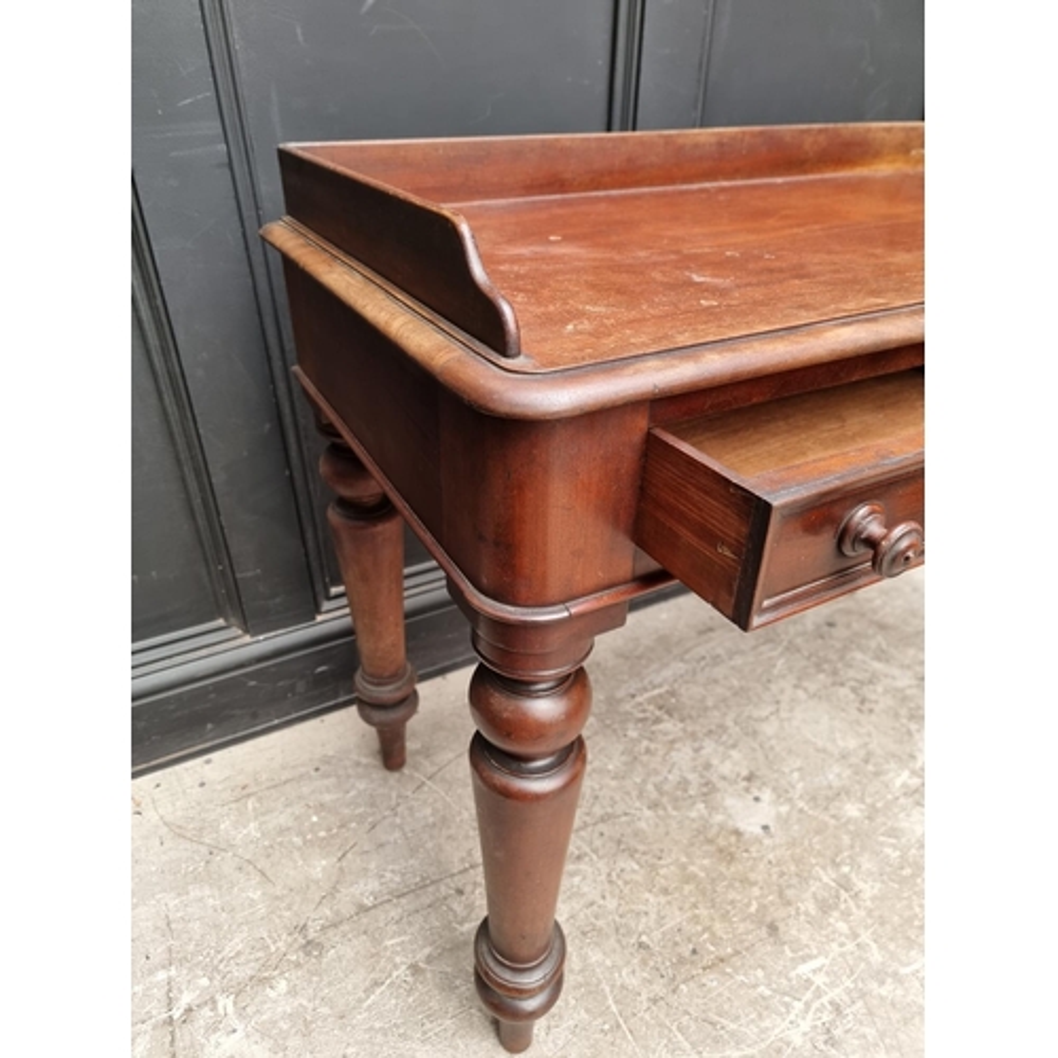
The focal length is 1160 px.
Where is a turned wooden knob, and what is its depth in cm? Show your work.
Position in the image: (881, 540)
Opposite edges: (843, 523), (919, 557)
Size in the image = sqrt((919 - 843)**2 + (557 - 523)**2) = 83 px
Real size ~ 7.1 cm
Distance = focal length * real size / size in the image = 1160 * 7.1 / 83 = 99.2 cm
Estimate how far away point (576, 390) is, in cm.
91.4
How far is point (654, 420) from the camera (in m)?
0.991
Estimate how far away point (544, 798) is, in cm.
115.1
